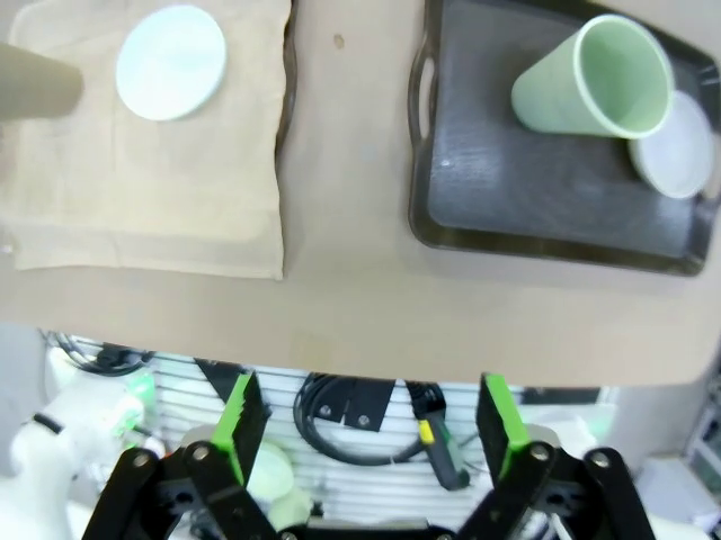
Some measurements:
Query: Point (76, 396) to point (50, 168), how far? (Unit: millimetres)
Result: Straight line: 374 millimetres.
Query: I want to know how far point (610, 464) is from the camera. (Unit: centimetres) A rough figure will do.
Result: It's 9 centimetres away.
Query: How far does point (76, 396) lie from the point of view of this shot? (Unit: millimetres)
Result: 535 millimetres.
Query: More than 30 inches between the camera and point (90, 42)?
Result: No.
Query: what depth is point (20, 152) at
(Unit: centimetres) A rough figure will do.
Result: 37 centimetres.
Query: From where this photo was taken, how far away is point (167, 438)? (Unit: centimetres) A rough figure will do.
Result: Roughly 66 centimetres.
